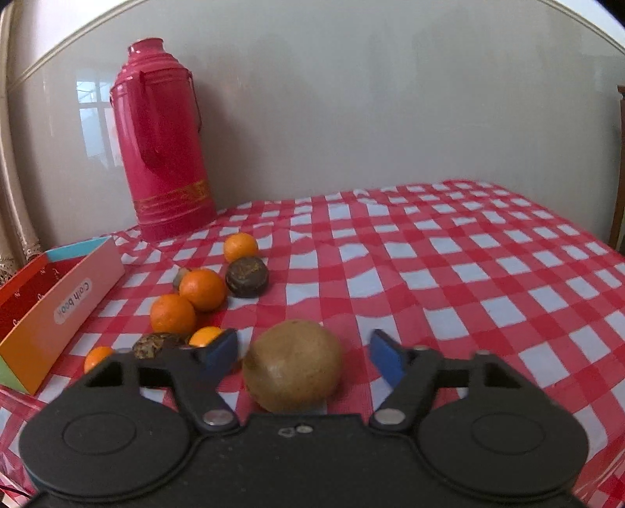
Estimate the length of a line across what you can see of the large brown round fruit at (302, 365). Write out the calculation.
True size ≈ 5.5 cm
Edges: (241, 367), (342, 365)
Size in the image = sqrt((342 - 241)^2 + (367 - 365)^2) = 101 px
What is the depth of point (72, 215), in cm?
57.5
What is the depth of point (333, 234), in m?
0.366
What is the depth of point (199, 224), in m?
0.468
